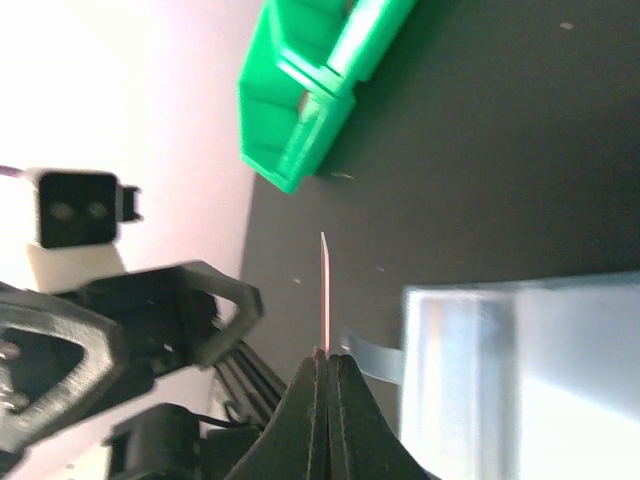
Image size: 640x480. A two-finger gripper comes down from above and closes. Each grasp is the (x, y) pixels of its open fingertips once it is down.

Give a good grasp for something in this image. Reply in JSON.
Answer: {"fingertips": [[335, 361], [344, 299]]}

